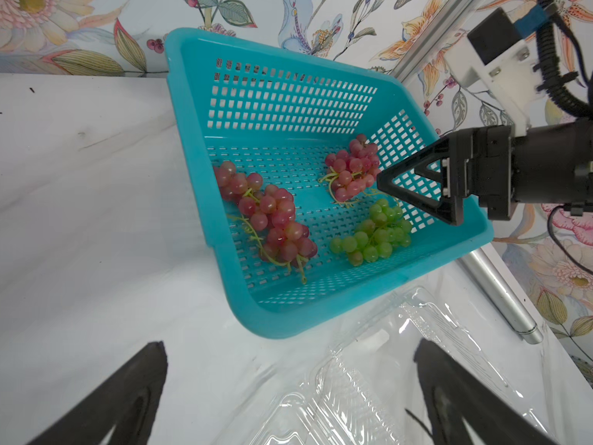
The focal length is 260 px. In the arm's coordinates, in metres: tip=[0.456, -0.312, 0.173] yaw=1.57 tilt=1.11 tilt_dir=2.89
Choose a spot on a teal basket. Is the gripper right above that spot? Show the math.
Teal basket: pixel (271, 108)
Going straight down, the gripper lands at: (209, 376)
Error right in the image ≈ 0.020 m
Error up in the image ≈ 0.273 m
Image right, in the arm's axes = (cos(yaw), sin(yaw)) = (cos(1.57), sin(1.57)) = (0.001, 1.000)
Image up, in the arm's axes = (-sin(yaw), cos(yaw)) = (-1.000, 0.001)
Move = error right × image right + error up × image up = 0.020 × (0.001, 1.000) + 0.273 × (-1.000, 0.001) = (-0.273, 0.020) m
Target = tip + move = (0.456, -0.312) + (-0.273, 0.020) = (0.183, -0.292) m
Distance to move = √((-0.273)² + 0.020²) = 0.274 m
Lined up (within 0.02 m)? 0.274 ≥ 0.02, so no
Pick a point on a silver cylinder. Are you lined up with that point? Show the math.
Silver cylinder: pixel (476, 262)
Going straight down, the gripper lands at: (209, 376)
Error right in the image ≈ 0.390 m
Error up in the image ≈ 0.153 m
Image right, in the arm's axes = (cos(yaw), sin(yaw)) = (cos(1.57), sin(1.57)) = (0.001, 1.000)
Image up, in the arm's axes = (-sin(yaw), cos(yaw)) = (-1.000, 0.001)
Move = error right × image right + error up × image up = 0.390 × (0.001, 1.000) + 0.153 × (-1.000, 0.001) = (-0.153, 0.390) m
Target = tip + move = (0.456, -0.312) + (-0.153, 0.390) = (0.303, 0.078) m
Distance to move = √((-0.153)² + 0.390²) = 0.419 m
Lined up (within 0.02 m)? 0.419 ≥ 0.02, so no
